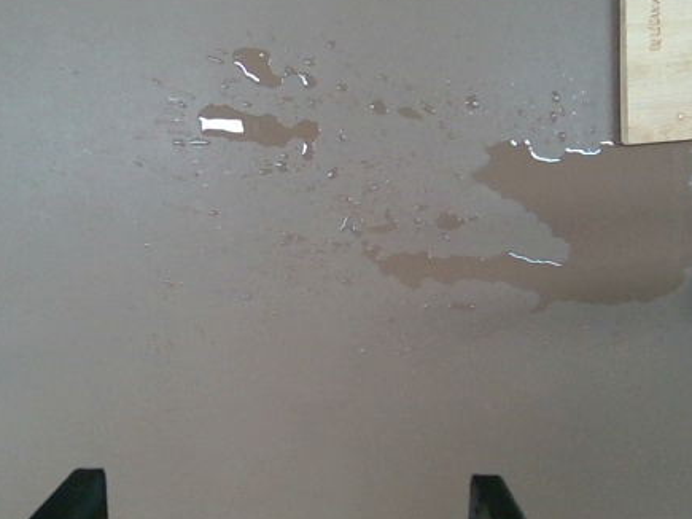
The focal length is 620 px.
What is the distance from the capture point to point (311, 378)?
641mm

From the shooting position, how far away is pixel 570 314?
25.12 inches

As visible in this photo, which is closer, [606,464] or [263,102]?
[263,102]

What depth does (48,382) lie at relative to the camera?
0.63 m

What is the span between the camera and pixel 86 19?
22.79 inches

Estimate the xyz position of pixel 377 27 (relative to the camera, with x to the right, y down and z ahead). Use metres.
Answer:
(0.030, -0.219, 0.588)

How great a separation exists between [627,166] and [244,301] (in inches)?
15.92

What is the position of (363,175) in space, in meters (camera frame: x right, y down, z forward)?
(0.017, -0.082, 0.610)

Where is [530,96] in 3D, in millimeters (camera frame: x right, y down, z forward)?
(178, -157, 602)

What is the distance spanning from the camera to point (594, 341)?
64.4cm

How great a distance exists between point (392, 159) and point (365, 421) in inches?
10.73

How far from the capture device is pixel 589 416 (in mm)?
656

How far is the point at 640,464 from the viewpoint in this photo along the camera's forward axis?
666mm

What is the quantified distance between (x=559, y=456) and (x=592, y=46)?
419 millimetres

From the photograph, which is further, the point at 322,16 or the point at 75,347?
the point at 75,347

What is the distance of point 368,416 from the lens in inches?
25.57

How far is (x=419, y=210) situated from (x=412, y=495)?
0.31 meters

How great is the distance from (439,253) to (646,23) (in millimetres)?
286

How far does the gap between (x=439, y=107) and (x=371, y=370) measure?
272 millimetres

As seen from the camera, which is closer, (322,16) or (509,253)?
(322,16)

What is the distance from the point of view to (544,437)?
659 mm
